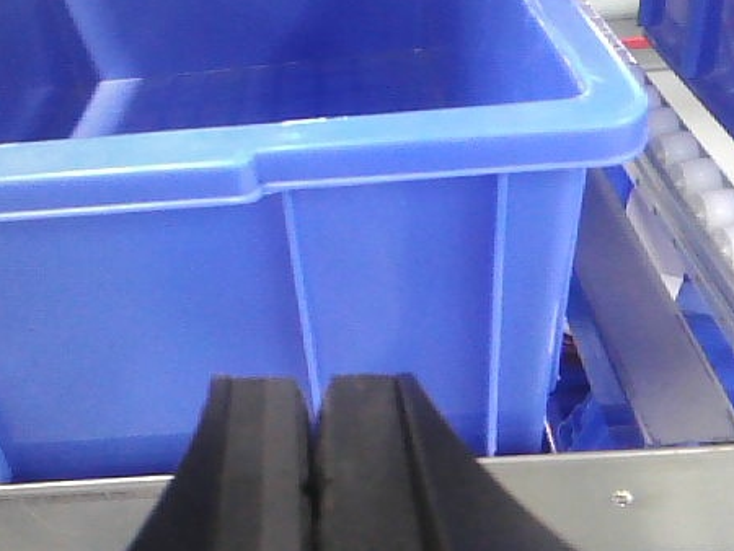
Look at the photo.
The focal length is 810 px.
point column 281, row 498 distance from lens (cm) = 8.5
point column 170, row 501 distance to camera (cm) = 8.5
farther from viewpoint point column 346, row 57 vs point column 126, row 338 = point column 346, row 57
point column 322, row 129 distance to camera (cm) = 24.1
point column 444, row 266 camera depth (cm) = 27.5
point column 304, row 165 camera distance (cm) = 23.8
